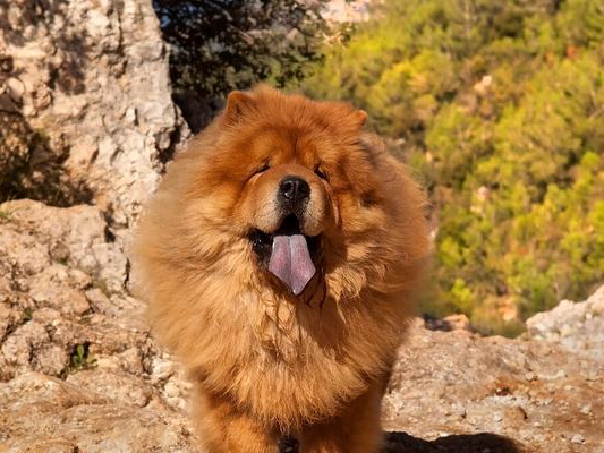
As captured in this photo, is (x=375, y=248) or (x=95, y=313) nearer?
(x=375, y=248)

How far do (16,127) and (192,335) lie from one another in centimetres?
443

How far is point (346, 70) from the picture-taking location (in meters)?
29.0

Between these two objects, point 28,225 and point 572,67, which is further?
point 572,67

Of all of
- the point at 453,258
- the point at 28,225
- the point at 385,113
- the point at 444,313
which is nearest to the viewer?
the point at 28,225

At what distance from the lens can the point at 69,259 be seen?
6958 millimetres

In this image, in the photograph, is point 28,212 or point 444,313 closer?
point 28,212

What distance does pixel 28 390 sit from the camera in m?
5.13

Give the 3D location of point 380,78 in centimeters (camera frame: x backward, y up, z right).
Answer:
(-2971, 451, 239)

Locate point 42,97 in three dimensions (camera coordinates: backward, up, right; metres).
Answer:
(-7.89, 1.04, -2.11)

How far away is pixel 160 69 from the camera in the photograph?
8.42 metres

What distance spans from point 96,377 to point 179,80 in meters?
4.89

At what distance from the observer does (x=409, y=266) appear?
4225mm

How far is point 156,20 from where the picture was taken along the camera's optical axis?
8.54 metres

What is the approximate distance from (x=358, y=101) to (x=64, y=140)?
20.6m

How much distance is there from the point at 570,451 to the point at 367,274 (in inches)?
102

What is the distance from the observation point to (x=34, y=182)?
7.80 m

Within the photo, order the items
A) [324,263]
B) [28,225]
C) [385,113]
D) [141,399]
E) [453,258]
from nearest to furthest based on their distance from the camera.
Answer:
[324,263]
[141,399]
[28,225]
[453,258]
[385,113]

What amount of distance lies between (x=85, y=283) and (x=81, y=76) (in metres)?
2.21

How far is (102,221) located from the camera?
7.33 metres

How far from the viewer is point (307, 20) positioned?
415 inches

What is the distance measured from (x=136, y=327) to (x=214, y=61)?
444cm

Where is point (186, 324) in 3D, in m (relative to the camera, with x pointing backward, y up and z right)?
(-4.02, -0.40, -0.48)
